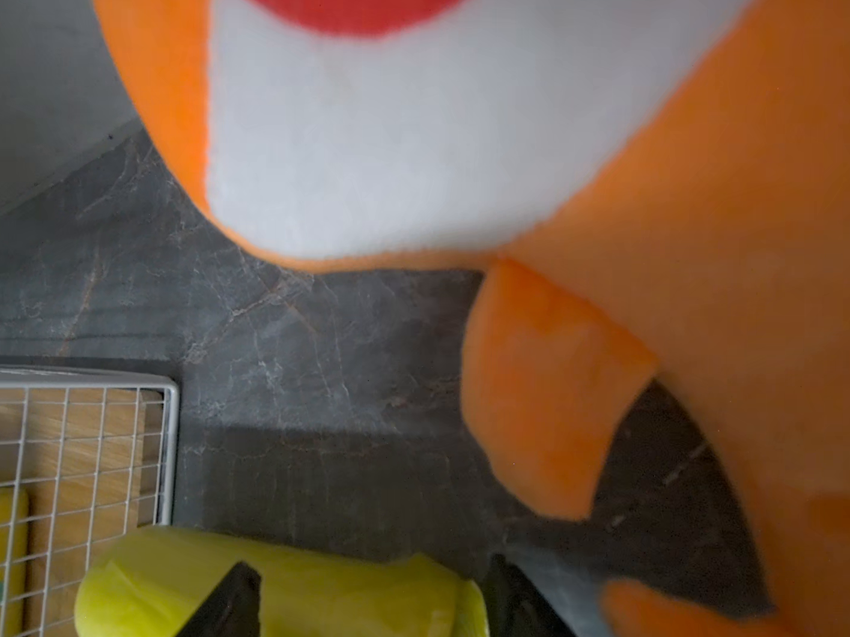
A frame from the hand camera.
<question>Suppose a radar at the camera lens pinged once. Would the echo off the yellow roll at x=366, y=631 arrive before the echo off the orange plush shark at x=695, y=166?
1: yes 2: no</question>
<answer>2: no</answer>
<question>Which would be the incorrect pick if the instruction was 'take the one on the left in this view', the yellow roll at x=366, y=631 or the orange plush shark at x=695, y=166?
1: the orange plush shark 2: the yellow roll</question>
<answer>1: the orange plush shark</answer>
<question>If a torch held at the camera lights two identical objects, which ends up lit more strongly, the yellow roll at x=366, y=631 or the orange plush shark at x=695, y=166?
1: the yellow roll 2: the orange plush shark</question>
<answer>2: the orange plush shark</answer>
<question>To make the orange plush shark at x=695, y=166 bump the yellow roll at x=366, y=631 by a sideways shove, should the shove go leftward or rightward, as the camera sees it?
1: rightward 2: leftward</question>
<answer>2: leftward</answer>
